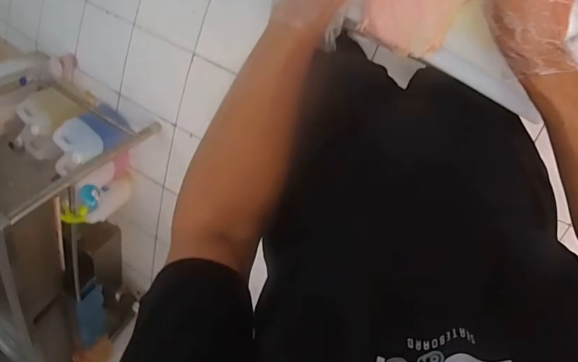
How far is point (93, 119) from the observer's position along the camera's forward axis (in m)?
1.659

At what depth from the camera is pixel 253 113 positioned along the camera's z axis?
0.366m

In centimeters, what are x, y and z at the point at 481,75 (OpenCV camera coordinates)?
(20.7, -11.3, 42.3)

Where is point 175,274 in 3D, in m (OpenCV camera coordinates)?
(-0.635, 0.511, 2.263)

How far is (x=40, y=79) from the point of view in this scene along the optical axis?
160.8cm

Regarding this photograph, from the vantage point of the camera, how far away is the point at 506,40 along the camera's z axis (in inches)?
13.21

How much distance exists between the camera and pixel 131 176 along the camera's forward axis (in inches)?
70.56

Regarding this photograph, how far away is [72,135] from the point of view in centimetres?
155.0

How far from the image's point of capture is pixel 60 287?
1.519 metres

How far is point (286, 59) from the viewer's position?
0.373 m

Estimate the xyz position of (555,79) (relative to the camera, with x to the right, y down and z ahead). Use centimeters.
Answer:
(23.5, -8.7, 32.1)

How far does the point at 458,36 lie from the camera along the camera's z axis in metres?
0.418
